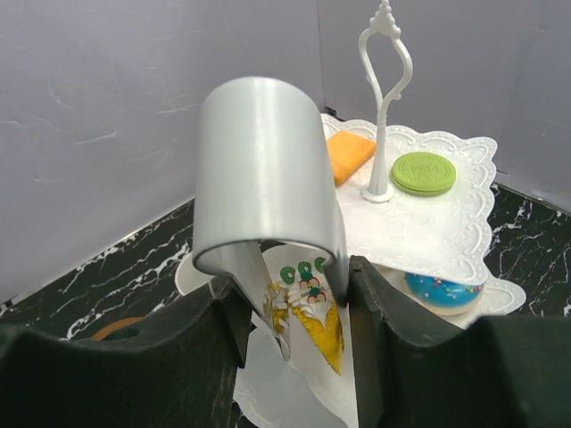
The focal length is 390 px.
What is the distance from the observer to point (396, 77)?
71.1 centimetres

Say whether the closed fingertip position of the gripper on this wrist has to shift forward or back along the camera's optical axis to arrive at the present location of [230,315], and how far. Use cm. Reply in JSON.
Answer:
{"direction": "back", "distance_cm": 5.1}

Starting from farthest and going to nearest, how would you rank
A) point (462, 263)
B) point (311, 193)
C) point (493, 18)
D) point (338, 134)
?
point (493, 18) → point (338, 134) → point (462, 263) → point (311, 193)

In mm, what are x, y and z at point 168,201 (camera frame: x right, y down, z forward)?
(-210, -23, 722)

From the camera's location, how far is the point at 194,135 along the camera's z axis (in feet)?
2.313

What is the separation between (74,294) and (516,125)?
0.712m

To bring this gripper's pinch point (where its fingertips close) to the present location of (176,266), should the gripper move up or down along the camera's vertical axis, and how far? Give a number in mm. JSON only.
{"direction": "down", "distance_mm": 58}

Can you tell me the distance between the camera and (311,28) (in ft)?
2.552

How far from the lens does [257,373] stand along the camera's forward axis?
42.8 centimetres

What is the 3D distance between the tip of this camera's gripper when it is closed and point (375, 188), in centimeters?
12.6

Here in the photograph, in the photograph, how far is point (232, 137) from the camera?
107 millimetres

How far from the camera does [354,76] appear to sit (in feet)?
2.581

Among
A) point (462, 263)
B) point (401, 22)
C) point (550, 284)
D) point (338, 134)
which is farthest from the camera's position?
point (401, 22)

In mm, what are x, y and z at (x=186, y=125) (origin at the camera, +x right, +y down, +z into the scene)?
(-168, -153, 685)

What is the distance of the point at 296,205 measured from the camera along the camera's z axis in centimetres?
9.9

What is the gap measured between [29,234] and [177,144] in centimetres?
25.9

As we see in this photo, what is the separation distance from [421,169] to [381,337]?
0.216 meters

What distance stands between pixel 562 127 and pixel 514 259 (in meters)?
0.212

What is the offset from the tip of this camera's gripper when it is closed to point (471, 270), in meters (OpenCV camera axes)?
(0.091, 0.011, 0.045)

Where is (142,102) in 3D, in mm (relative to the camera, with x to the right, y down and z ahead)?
(-218, -172, 616)

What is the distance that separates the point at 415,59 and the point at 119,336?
711mm

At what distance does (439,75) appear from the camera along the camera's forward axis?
25.47 inches

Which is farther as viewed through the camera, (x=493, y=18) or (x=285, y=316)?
(x=493, y=18)

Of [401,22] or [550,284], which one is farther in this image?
[401,22]

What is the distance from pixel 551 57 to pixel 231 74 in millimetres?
506

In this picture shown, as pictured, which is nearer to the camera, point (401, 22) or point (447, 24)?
point (447, 24)

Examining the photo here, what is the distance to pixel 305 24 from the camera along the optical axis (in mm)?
760
